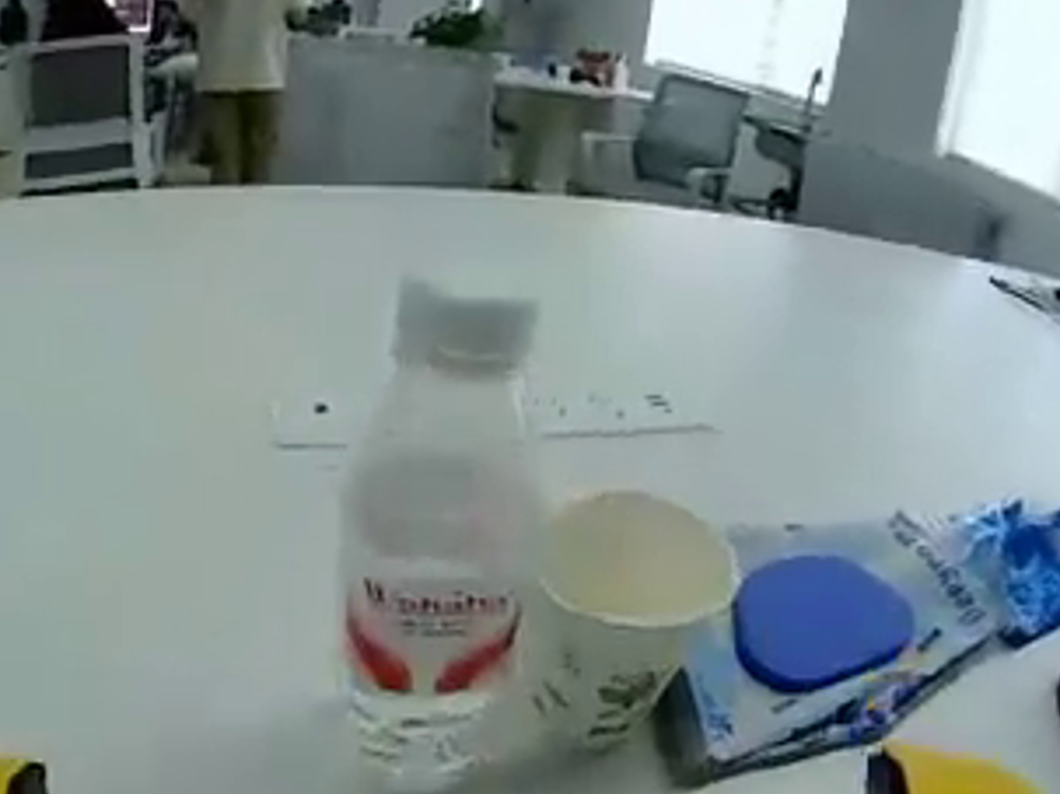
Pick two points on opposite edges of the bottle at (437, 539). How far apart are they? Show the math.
True size: about 4.7 cm
Endpoints: (344, 522), (526, 556)
Size in pixels = sqrt((526 - 344)^2 + (556 - 522)^2) = 185 px
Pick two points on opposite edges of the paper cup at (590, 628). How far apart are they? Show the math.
True size: about 8.9 cm
Endpoints: (533, 707), (680, 507)
Size in pixels = sqrt((680 - 533)^2 + (707 - 507)^2) = 248 px
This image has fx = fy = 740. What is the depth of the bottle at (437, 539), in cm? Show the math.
Distance from the camera = focal length * true size / size in pixels = 740 * 4.7 / 185 = 18.8 cm
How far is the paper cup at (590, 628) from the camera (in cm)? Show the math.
Distance from the camera = focal length * true size / size in pixels = 740 * 8.9 / 248 = 26.6 cm
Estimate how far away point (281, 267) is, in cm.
64.7
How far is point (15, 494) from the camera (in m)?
0.34
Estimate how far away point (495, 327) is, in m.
0.15
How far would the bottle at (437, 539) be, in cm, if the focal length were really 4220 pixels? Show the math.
Distance from the camera = focal length * true size / size in pixels = 4220 * 4.7 / 185 = 107.2 cm
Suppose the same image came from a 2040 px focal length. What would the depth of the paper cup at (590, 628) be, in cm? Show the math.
Distance from the camera = focal length * true size / size in pixels = 2040 * 8.9 / 248 = 73.2 cm
